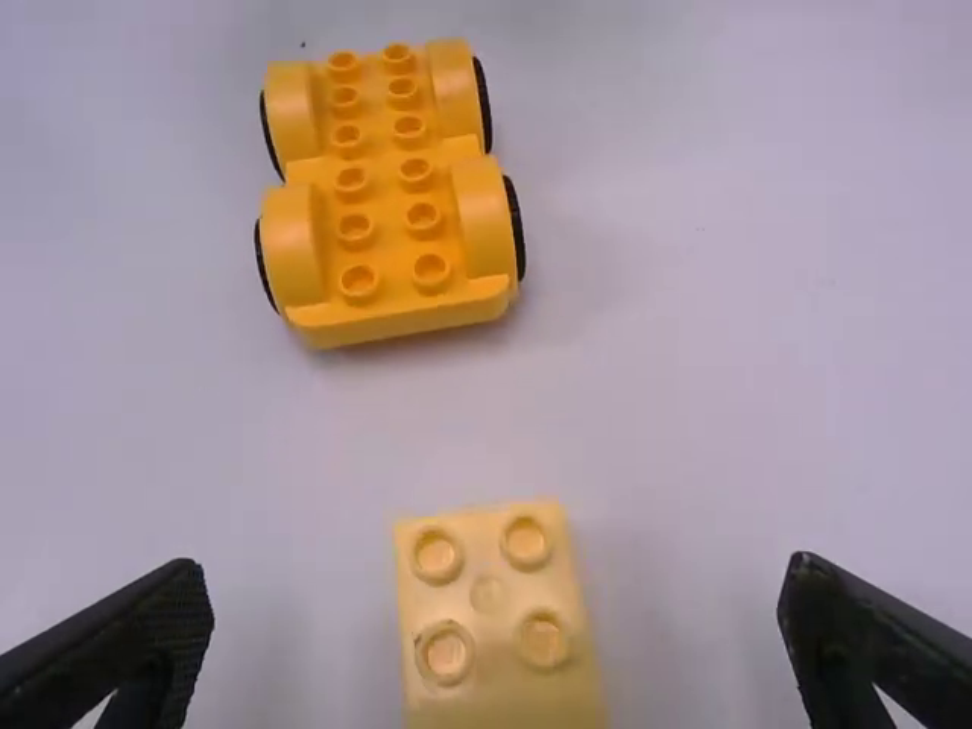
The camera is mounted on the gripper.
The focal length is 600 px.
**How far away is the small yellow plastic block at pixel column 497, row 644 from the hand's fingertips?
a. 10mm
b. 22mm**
a

